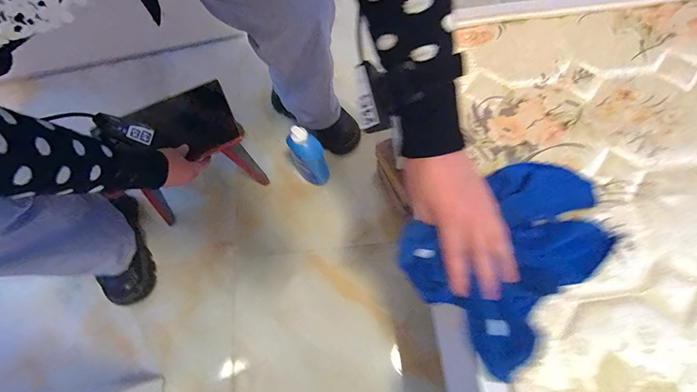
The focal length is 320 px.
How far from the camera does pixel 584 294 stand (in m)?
0.317

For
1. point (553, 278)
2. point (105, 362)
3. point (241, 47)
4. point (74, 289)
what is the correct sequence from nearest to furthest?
point (553, 278), point (105, 362), point (74, 289), point (241, 47)

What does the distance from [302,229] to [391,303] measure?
26.5cm

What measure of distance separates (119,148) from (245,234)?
0.355m

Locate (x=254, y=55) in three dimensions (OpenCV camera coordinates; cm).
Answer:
(-26.1, -39.0, 89.1)

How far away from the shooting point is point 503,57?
0.416 metres

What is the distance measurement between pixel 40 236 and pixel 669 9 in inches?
38.04

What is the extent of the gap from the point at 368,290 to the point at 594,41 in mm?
578

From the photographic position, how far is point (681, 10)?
17.15 inches

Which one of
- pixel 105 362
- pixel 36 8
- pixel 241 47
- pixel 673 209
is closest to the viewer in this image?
pixel 36 8

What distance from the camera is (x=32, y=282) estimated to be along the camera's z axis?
0.774 metres

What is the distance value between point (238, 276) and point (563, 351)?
0.626m

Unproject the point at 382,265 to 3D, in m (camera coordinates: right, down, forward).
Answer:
(0.077, 0.157, 0.731)

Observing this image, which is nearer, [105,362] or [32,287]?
[105,362]

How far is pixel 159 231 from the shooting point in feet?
2.509

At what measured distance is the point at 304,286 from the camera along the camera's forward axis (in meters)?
0.714

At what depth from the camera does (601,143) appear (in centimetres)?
37.1

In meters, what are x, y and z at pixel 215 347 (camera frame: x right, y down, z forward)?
(-0.284, 0.322, 0.685)

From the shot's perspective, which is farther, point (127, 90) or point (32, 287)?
point (127, 90)

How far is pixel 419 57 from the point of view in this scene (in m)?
0.274

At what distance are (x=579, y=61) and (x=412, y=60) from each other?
0.284 m

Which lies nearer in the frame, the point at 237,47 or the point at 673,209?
the point at 673,209

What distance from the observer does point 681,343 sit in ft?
0.994
